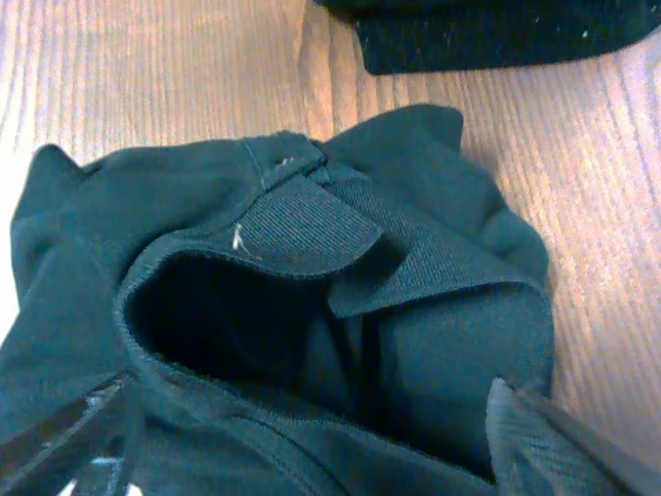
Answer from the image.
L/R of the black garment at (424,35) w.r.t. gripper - Right
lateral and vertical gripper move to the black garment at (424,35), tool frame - 7 cm to the right, then 8 cm up
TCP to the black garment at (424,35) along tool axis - 23 cm
